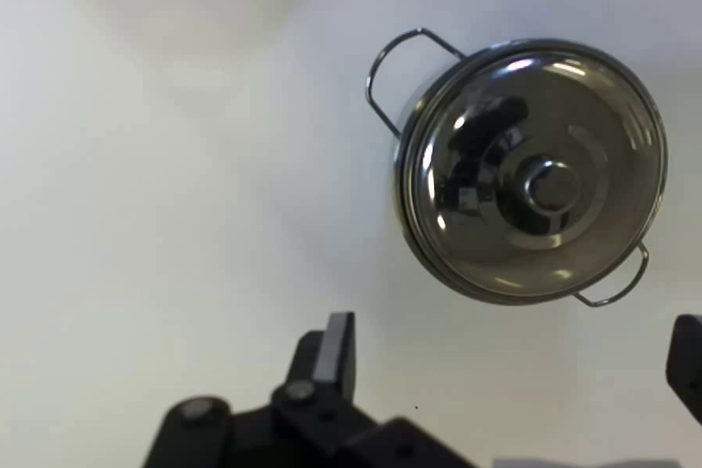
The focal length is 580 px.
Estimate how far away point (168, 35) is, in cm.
24.5
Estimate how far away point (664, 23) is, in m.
0.250
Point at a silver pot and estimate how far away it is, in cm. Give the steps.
Pixel: (531, 153)
Edge pixels: (394, 160), (664, 183)
Span in pixels = √((664 - 394)² + (183 - 160)²) = 271 px
True span ≈ 9.2 cm
Distance from the camera = focal length × true span / span in pixels = 580 × 9.2 / 271 = 19.7 cm
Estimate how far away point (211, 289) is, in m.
0.280
